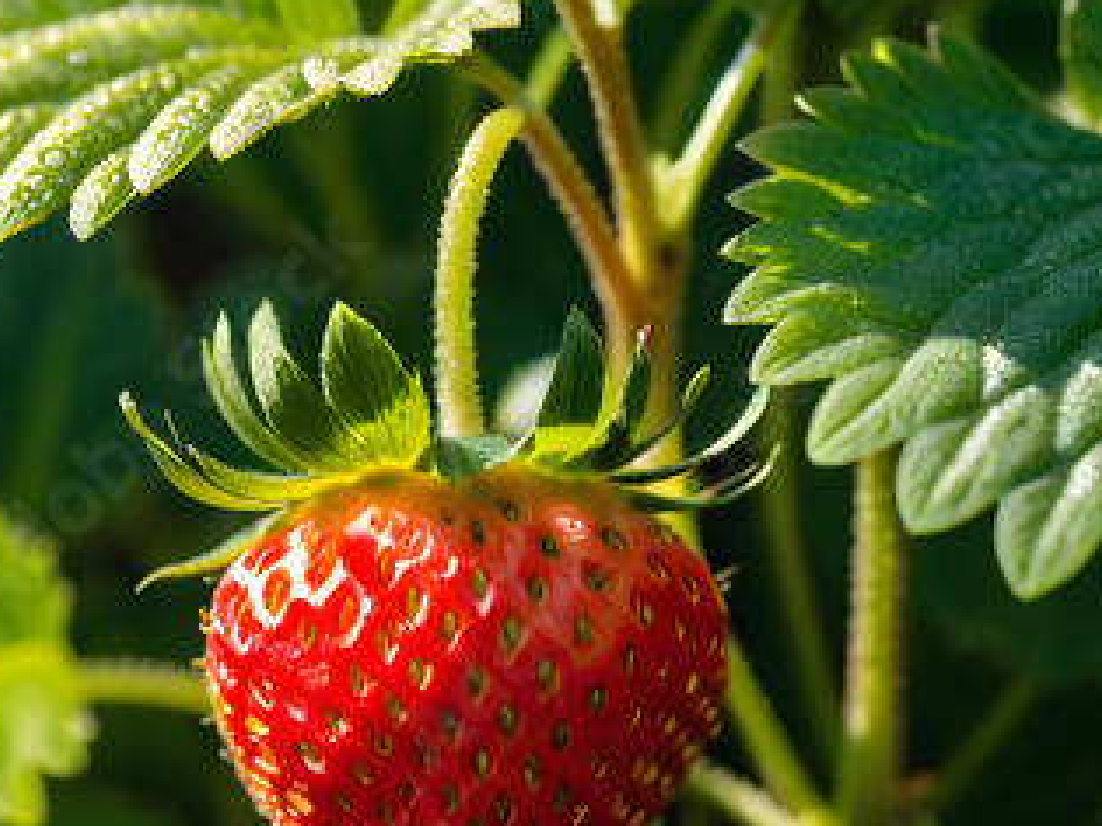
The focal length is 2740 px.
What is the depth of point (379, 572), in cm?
16.9
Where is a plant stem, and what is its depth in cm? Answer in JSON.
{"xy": [872, 778], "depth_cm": 21.2}
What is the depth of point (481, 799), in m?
0.168
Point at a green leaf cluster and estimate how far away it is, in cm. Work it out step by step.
Location: (404, 421)
Endpoints: (138, 428), (753, 421)
Span in pixels = √((753 - 138)² + (428 - 421)²) = 615 px
Real span ≈ 3.8 cm
Distance from the camera = focal length · real span / span in pixels = 2740 · 3.8 / 615 = 16.9 cm
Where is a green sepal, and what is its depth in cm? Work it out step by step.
Location: (295, 400)
Endpoints: (253, 316), (334, 467)
Span in pixels = √((334 - 253)² + (467 - 316)²) = 171 px
Real span ≈ 1.0 cm
Distance from the camera = focal length · real span / span in pixels = 2740 · 1.0 / 171 = 16.0 cm
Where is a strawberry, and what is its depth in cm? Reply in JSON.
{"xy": [456, 659], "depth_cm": 16.7}
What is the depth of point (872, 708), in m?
0.210
